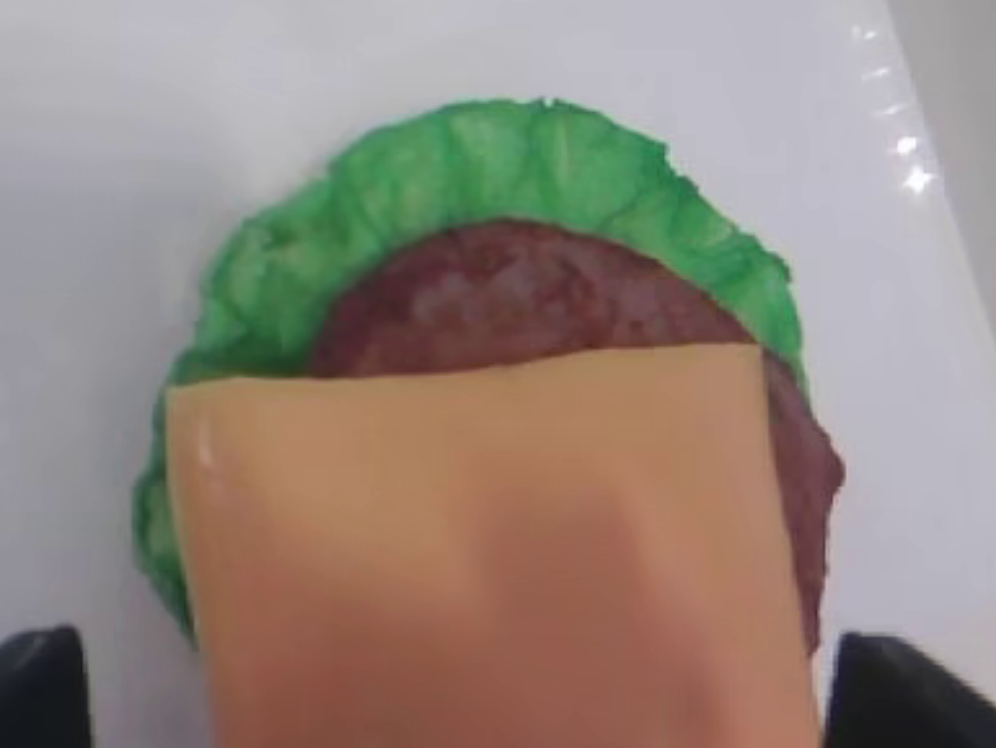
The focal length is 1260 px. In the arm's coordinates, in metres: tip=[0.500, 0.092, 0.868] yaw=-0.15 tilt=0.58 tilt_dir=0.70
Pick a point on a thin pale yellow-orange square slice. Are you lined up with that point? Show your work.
Thin pale yellow-orange square slice: pixel (500, 682)
Where the gripper would land: (393, 653)
Gap right in the image: about 0.013 m
Gap up in the image: about -0.004 m
Image right, in the arm's axes = (cos(yaw), sin(yaw)) = (cos(-0.15), sin(-0.15)) = (0.989, -0.149)
Image up, in the arm's axes = (-sin(yaw), cos(yaw)) = (0.149, 0.989)
Move = gap right * image right + gap up * image up = 0.013 * (0.989, -0.149) + (-0.004) * (0.149, 0.989) = (0.012, -0.006) m
New position = tip + move = (0.500, 0.092) + (0.012, -0.006) = (0.512, 0.086) m
Length of the move = sqrt(0.012^2 + (-0.006)^2) = 0.013 m
Lined up (within 0.02 m)? 0.013 < 0.02, so yes
